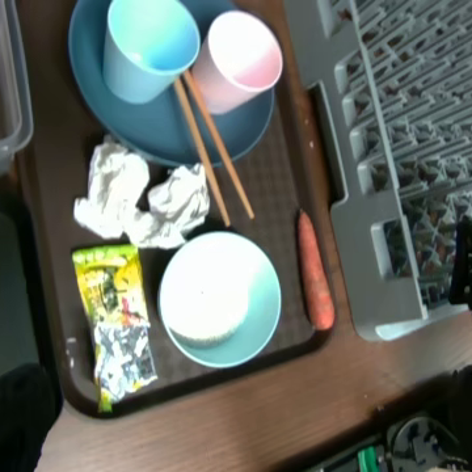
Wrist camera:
<question>How much does the wrist need to advance for the fingertips to be even with the bowl seen at <219, 302>? Tell me briefly.</question>
<answer>10.9 in in the pointing direction.</answer>
<question>Does the dark brown serving tray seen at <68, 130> lie left or right of the jaws? Tell me briefly.</question>
<answer>It's left for the dark brown serving tray.</answer>
<question>Please tell me the depth of the dark brown serving tray as seen from the camera. Tell me briefly.</question>
<answer>It's roughly 15.2 in from the lens.</answer>
<question>is the bowl seen at <219, 302> more right than the gripper fingers
(yes/no)</question>
<answer>No.</answer>
